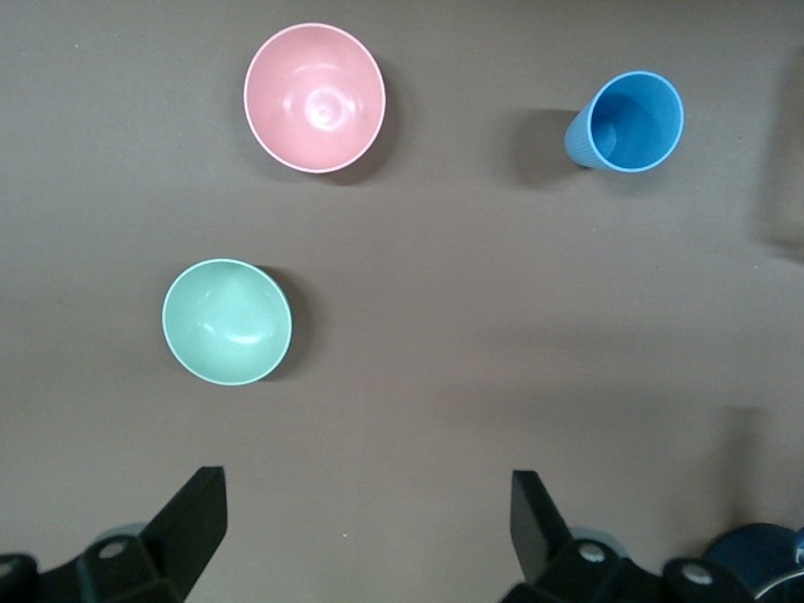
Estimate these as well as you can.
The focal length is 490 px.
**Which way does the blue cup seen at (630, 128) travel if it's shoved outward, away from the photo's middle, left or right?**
right

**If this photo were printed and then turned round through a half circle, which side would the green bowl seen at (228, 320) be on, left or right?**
right

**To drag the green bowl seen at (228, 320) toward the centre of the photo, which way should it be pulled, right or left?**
right

